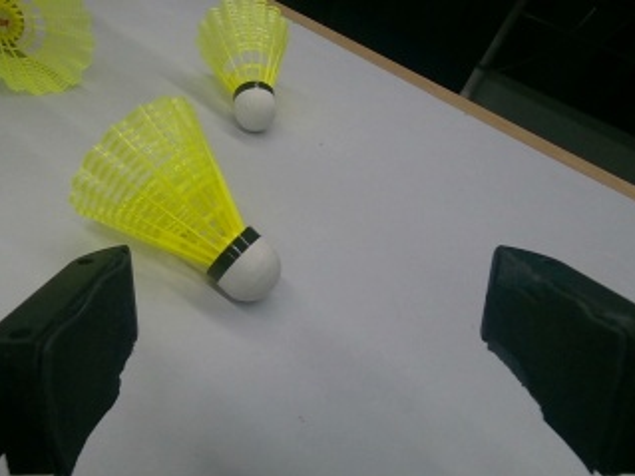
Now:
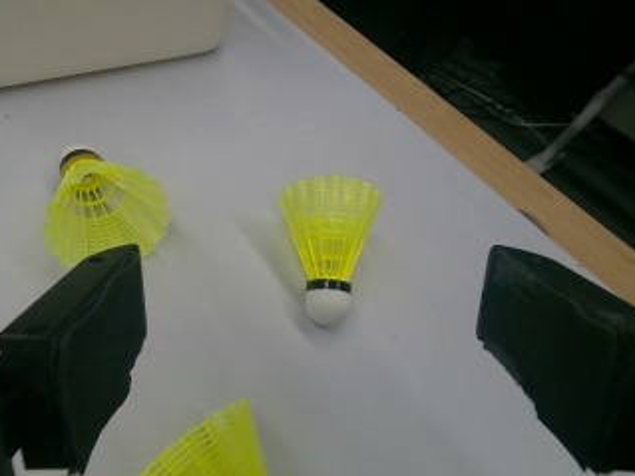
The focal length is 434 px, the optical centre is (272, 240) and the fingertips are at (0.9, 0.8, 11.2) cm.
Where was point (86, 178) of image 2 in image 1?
[2, 27]
